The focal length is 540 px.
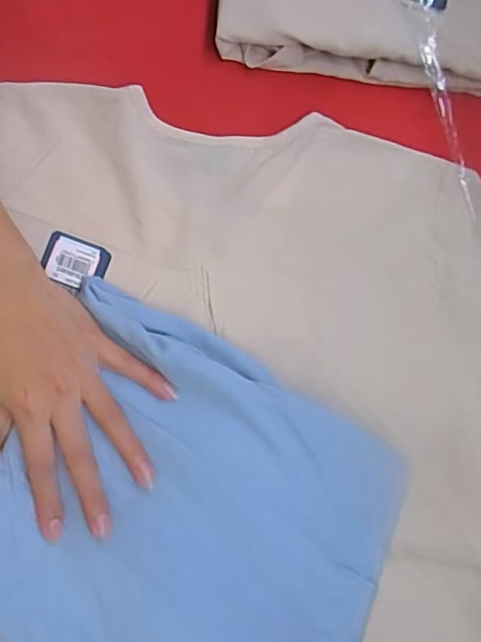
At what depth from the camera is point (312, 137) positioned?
42.8 cm

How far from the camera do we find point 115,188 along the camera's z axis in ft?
1.305

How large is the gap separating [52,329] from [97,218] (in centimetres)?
9.4

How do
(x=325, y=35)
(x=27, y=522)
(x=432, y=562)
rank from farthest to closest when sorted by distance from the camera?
(x=432, y=562) > (x=325, y=35) > (x=27, y=522)

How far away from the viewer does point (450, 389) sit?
0.460m

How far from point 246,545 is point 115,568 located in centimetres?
8.0

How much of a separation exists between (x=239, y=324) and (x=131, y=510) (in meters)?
0.141

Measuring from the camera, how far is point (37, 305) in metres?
0.346

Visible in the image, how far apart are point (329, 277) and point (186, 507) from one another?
0.619 ft

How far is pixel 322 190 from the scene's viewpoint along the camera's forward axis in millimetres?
432

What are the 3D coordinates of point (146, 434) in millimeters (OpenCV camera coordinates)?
(-65, 68, 381)

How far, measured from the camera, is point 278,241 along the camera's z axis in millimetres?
426

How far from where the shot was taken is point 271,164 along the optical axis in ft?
1.389

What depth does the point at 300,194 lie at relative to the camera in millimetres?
429

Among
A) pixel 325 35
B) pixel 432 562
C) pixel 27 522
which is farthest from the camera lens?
pixel 432 562

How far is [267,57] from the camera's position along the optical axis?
1.365ft

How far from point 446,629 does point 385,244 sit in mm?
254

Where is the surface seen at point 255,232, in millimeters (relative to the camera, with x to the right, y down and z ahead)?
(10, -72, 422)

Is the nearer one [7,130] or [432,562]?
[7,130]

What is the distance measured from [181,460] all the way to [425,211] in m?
0.265

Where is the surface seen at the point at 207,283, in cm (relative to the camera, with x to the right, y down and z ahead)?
(-2.6, -3.3, 41.5)

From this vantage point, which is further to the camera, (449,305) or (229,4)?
(449,305)

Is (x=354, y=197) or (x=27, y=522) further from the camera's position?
(x=354, y=197)
